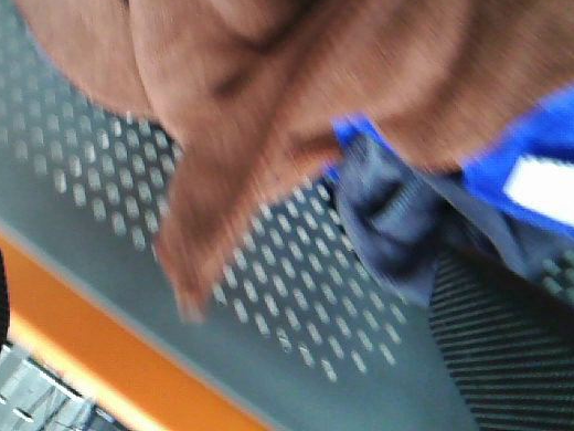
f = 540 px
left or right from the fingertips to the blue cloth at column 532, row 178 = right
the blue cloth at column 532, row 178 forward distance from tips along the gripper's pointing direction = 8.8 cm
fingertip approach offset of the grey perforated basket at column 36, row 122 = 13.6 cm
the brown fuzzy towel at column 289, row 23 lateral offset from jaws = right: 2.2 cm
